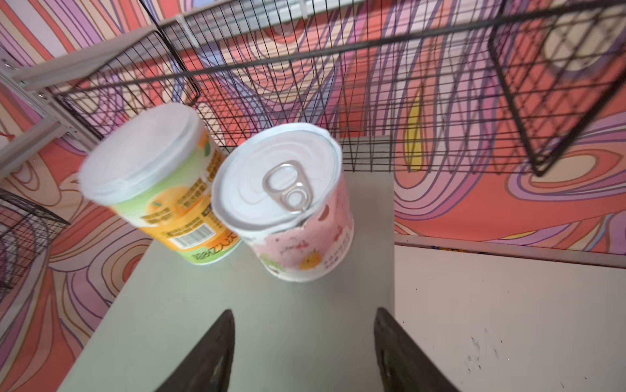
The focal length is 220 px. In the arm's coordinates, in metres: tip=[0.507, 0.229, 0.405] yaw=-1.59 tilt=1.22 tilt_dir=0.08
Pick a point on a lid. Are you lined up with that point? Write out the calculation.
Lid: pixel (138, 155)
Going straight down, the gripper lands at: (317, 340)
Gap right in the picture ≈ -0.077 m
Gap up in the picture ≈ 0.072 m
Picture right, in the arm's axes = (cos(yaw), sin(yaw)) = (cos(-1.59), sin(-1.59)) = (-0.019, -1.000)
Picture up, in the arm's axes = (-sin(yaw), cos(yaw)) = (1.000, -0.019)
Move = gap right * picture right + gap up * picture up = -0.077 * (-0.019, -1.000) + 0.072 * (1.000, -0.019) = (0.073, 0.076) m
Target = tip + move = (0.507, 0.229) + (0.073, 0.076) = (0.580, 0.305) m
Length of the move = sqrt(0.073^2 + 0.076^2) = 0.105 m
Lined up (within 0.02 m)? 0.105 >= 0.02, so no
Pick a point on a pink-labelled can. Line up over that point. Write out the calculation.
Pink-labelled can: pixel (281, 202)
Going straight down, the gripper lands at: (317, 340)
Gap right in the picture ≈ -0.002 m
Gap up in the picture ≈ 0.044 m
Picture right, in the arm's axes = (cos(yaw), sin(yaw)) = (cos(-1.59), sin(-1.59)) = (-0.019, -1.000)
Picture up, in the arm's axes = (-sin(yaw), cos(yaw)) = (1.000, -0.019)
Move = gap right * picture right + gap up * picture up = -0.002 * (-0.019, -1.000) + 0.044 * (1.000, -0.019) = (0.044, 0.001) m
Target = tip + move = (0.507, 0.229) + (0.044, 0.001) = (0.551, 0.230) m
Length of the move = sqrt(0.044^2 + 0.001^2) = 0.044 m
Lined up already (within 0.02 m)? 0.044 >= 0.02, so no
